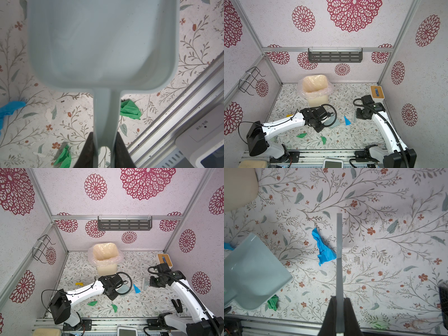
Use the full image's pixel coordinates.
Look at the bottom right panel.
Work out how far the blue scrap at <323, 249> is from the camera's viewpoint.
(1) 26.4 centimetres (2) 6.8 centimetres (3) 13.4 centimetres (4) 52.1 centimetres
(1) 26.4 centimetres
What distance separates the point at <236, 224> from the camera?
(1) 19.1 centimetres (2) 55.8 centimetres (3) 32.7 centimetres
(3) 32.7 centimetres
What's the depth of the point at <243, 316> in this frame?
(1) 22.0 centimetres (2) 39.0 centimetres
(2) 39.0 centimetres
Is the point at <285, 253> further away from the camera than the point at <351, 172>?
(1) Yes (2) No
(1) Yes
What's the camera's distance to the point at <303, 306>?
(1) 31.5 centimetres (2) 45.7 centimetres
(1) 31.5 centimetres
